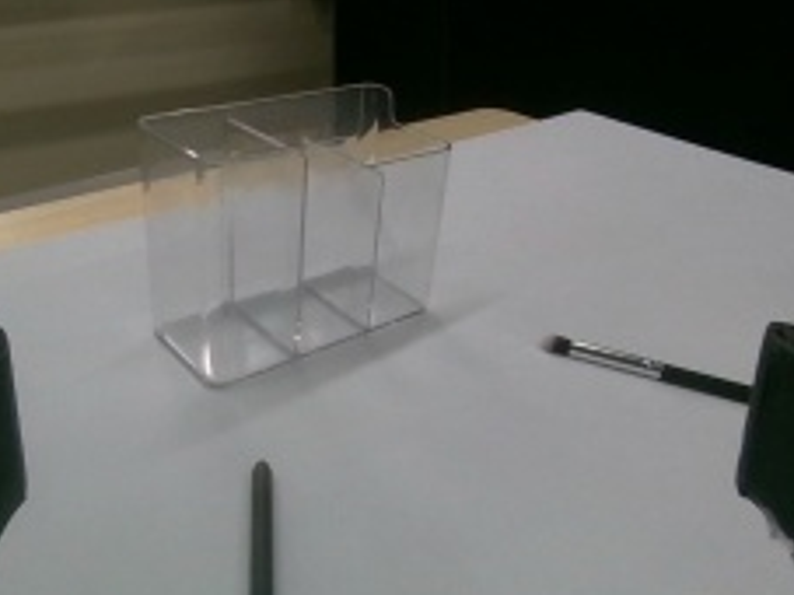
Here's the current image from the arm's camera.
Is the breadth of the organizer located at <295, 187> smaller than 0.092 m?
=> No
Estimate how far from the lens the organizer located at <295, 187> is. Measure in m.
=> 0.293
